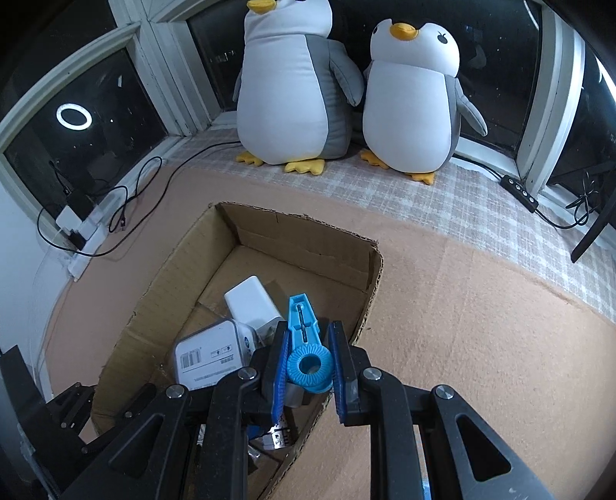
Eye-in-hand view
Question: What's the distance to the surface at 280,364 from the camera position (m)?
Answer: about 0.08 metres

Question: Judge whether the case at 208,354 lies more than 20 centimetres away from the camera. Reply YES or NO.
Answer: NO

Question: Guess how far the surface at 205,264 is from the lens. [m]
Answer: about 0.22 metres

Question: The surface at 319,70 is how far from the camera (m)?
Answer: about 0.21 metres

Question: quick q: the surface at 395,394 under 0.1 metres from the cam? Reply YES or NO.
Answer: YES

